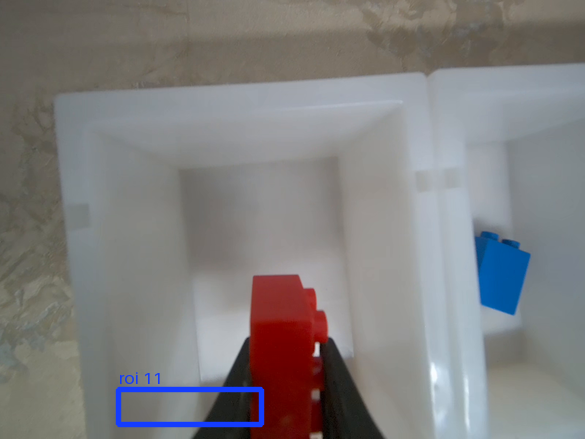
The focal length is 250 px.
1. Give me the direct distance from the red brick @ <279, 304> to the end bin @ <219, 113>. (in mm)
61 mm
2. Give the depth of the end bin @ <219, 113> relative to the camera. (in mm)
79 mm
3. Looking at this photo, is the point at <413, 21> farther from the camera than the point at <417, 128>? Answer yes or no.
yes
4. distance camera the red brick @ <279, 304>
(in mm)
81 mm
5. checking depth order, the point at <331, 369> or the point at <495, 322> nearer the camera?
the point at <331, 369>
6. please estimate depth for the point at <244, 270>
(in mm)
153 mm
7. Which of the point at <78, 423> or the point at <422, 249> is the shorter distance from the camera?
the point at <422, 249>
